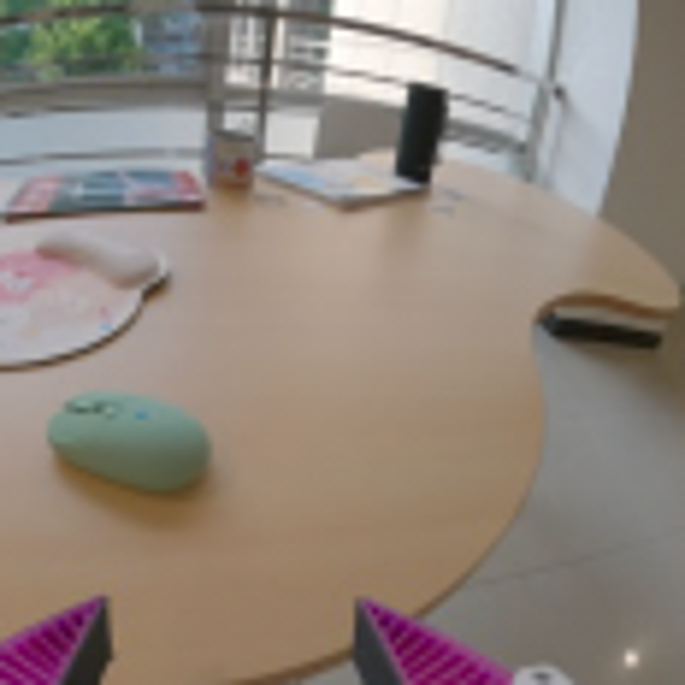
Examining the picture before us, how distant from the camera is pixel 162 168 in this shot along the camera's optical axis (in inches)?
31.39

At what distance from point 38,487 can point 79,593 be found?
3.06 inches

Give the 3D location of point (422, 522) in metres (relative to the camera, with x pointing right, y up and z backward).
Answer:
(0.051, -0.106, -0.298)

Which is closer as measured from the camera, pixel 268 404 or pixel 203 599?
pixel 203 599

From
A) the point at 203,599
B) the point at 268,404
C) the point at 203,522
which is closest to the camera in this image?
the point at 203,599

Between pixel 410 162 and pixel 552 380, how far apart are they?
133.2cm

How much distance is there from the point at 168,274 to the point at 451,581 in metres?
0.384

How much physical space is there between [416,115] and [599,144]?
1524mm

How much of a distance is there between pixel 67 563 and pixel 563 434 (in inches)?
70.62

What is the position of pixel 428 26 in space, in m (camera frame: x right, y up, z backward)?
(0.585, 1.801, -2.498)

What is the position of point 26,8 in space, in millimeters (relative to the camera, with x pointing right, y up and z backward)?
(-1121, 1418, -1437)

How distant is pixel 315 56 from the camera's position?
75.74 inches

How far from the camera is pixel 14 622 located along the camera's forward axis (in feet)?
0.596

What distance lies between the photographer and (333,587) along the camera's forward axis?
24.7 centimetres

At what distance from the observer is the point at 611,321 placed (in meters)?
2.441

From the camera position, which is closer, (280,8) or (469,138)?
(280,8)

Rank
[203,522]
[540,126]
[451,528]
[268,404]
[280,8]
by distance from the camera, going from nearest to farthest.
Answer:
[203,522]
[451,528]
[268,404]
[280,8]
[540,126]

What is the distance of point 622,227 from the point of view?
6.961 feet

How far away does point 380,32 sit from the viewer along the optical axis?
187.4cm

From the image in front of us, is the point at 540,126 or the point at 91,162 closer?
the point at 91,162

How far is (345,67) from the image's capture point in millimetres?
1996

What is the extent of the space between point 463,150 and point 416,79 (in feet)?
1.479

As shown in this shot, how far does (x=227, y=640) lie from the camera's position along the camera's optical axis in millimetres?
208
